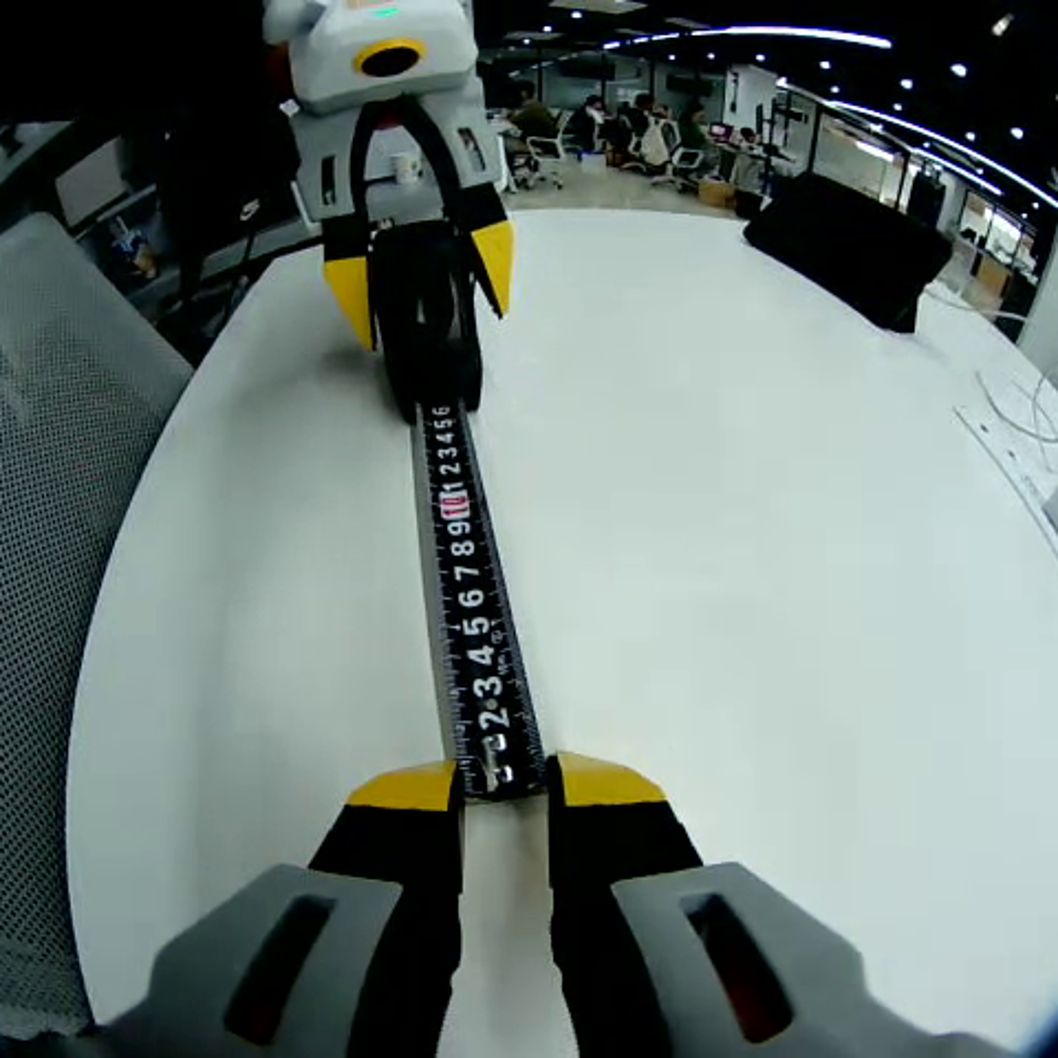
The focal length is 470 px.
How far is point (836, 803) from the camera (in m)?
0.104
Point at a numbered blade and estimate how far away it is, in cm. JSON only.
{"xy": [497, 743], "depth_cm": 12.0}
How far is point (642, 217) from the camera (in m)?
0.457
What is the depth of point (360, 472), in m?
0.201
